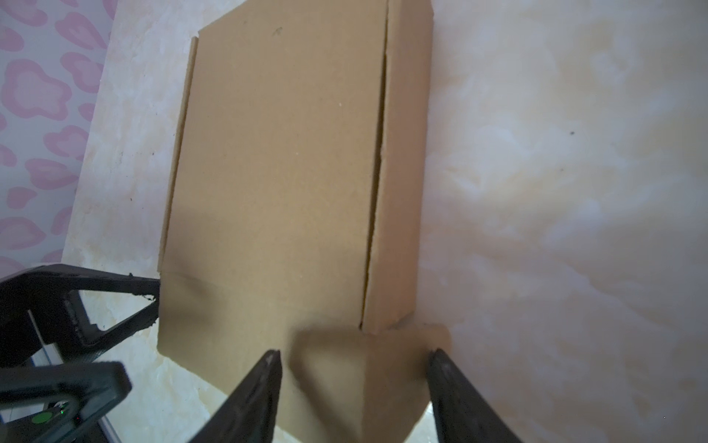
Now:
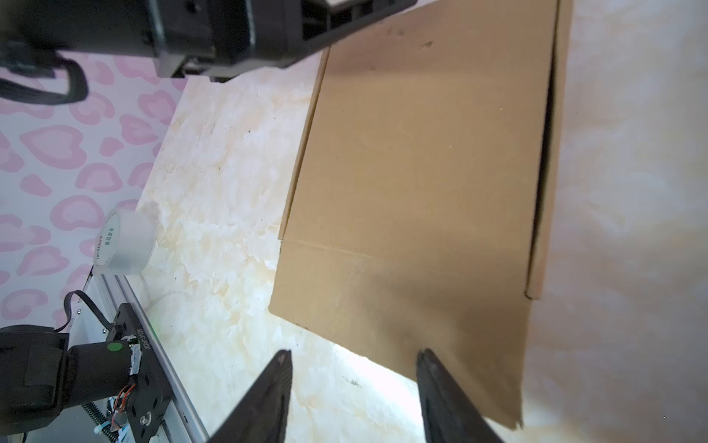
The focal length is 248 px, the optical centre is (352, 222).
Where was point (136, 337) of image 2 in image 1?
[70, 401]
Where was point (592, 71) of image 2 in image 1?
[438, 27]
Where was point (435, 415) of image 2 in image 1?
on the gripper
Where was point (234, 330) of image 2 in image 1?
[160, 371]
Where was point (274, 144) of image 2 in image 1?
hidden
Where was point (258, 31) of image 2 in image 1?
moved
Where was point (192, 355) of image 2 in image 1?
[126, 407]
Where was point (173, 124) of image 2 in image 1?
[86, 160]
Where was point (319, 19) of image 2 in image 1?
moved
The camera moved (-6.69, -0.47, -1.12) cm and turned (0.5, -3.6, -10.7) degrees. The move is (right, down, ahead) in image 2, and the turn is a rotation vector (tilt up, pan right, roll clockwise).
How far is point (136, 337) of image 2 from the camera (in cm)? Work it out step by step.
Match in image 1: (70, 401)
Lens distortion: small, but non-square pixels can throw off triangulation
Depth ~ 34.2 cm
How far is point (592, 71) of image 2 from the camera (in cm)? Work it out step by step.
Match in image 1: (438, 27)
Lens distortion: small, but non-square pixels can throw off triangulation
Depth ~ 14.5 cm
